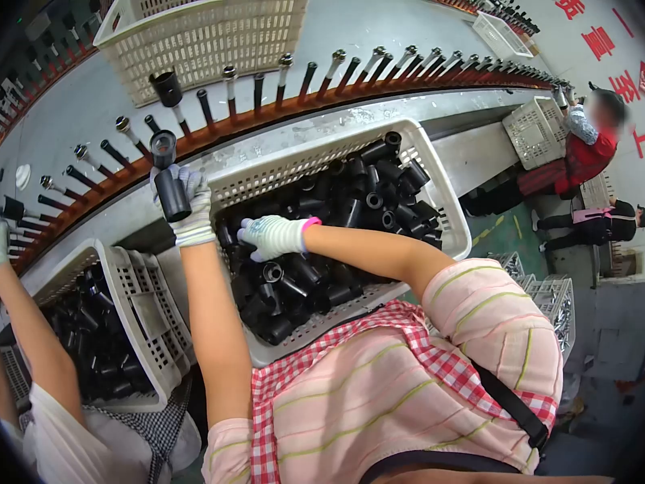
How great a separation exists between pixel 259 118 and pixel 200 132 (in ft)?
0.447

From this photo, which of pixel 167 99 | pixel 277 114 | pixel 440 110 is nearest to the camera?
pixel 167 99

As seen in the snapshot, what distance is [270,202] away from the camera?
23.70 inches

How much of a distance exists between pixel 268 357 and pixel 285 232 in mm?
225

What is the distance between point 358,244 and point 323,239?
5.8 centimetres

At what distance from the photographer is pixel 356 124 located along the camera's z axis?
1.860 feet

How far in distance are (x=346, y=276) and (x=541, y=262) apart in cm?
280.2

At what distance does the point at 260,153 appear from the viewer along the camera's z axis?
51.1 cm

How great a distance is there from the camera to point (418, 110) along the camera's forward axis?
63.5cm

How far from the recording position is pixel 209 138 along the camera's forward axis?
1.536 feet

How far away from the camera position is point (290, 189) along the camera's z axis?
612 millimetres

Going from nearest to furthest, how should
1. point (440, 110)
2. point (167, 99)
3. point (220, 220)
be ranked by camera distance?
point (167, 99), point (220, 220), point (440, 110)

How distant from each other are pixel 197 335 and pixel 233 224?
311 mm

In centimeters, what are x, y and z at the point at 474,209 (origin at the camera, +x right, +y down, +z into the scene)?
(122.4, -24.7, 171.1)

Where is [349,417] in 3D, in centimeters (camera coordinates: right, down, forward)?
(2.5, 17.2, 19.7)

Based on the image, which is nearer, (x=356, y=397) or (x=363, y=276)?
(x=356, y=397)

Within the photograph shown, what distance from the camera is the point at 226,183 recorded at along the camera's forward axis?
426mm

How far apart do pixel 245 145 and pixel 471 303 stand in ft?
1.689

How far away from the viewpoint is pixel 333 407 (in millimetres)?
214

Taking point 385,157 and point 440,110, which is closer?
point 385,157

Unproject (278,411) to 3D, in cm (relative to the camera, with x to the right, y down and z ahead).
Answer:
(-4.8, 18.6, 22.1)

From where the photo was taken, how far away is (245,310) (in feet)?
1.465

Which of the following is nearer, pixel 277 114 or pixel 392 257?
pixel 392 257
